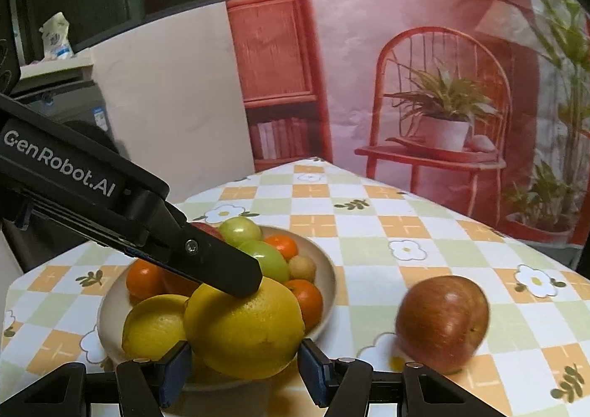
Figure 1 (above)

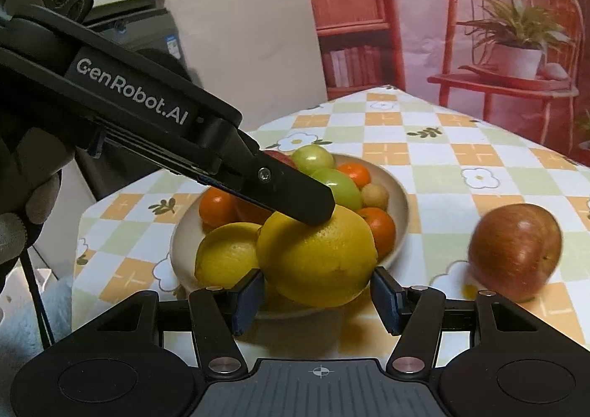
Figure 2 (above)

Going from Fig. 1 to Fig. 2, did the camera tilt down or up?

Down.

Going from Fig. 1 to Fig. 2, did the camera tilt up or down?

Down.

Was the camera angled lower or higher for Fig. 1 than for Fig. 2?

Higher.

